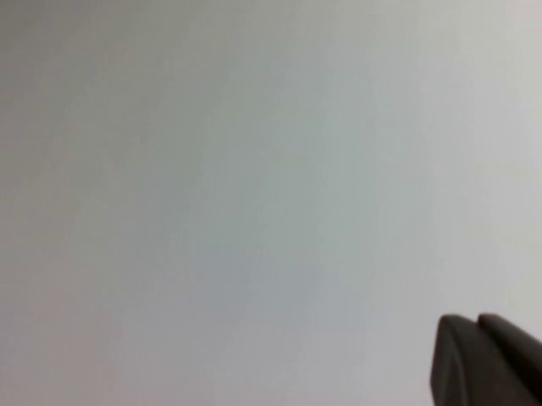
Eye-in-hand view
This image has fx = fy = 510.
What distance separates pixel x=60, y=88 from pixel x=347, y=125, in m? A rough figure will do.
0.39 metres
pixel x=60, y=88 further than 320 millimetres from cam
yes
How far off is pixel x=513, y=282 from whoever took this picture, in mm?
581 millimetres
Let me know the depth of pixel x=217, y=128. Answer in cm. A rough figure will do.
68 centimetres
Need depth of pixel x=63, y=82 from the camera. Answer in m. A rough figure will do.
0.70 metres
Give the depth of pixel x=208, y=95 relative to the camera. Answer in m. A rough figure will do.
0.68 metres
